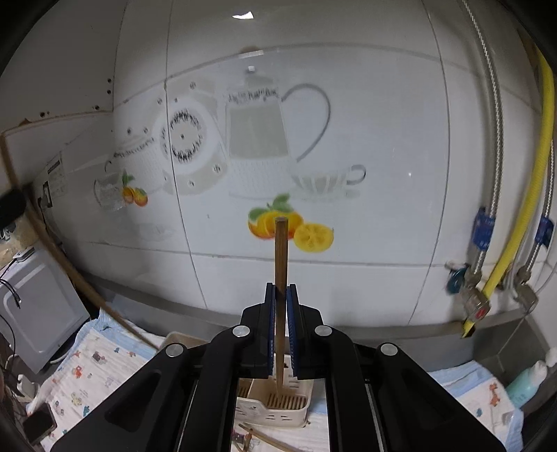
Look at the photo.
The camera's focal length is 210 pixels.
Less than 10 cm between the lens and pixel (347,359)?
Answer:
yes
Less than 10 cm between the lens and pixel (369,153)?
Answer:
no
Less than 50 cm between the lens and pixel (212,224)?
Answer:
yes
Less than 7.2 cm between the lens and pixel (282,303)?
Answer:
no
